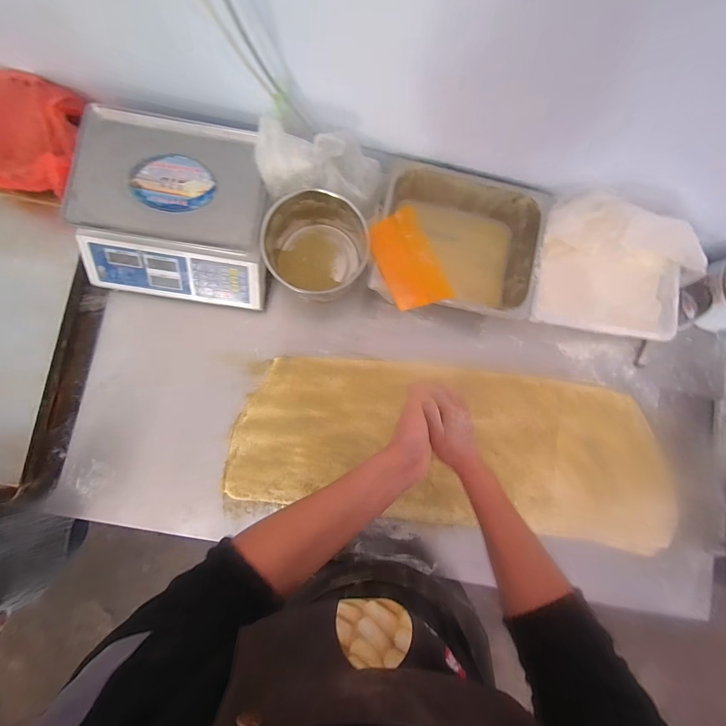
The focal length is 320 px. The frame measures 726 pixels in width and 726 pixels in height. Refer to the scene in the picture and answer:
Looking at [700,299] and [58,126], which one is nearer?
[58,126]

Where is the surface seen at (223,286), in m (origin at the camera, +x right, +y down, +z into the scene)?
(-0.279, -0.153, 0.646)

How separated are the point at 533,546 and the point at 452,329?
1.416 feet

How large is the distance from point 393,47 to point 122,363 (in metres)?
0.796

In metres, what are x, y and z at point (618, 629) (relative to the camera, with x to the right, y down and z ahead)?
(1.260, 1.315, 1.593)

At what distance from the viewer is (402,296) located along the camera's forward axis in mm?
604

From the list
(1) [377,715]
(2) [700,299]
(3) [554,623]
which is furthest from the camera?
(2) [700,299]

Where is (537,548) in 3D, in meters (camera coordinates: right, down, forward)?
(0.236, 0.250, 0.436)

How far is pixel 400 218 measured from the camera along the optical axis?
62.4cm

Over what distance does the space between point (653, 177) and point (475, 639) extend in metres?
1.473

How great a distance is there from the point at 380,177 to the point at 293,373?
433 millimetres

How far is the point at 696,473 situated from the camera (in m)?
0.737

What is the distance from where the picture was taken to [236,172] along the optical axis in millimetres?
593

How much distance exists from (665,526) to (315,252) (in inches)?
38.13

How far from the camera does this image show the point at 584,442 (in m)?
0.715

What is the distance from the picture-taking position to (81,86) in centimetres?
64.3

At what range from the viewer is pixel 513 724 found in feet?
0.816

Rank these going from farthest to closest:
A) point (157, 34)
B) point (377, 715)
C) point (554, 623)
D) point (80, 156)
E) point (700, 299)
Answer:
point (157, 34), point (700, 299), point (80, 156), point (554, 623), point (377, 715)

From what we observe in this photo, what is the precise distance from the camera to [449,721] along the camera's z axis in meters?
0.213

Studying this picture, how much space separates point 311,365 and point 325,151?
392 mm

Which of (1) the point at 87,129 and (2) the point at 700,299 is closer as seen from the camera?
(1) the point at 87,129

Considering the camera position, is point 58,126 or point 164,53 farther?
point 164,53

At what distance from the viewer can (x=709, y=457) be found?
751 millimetres
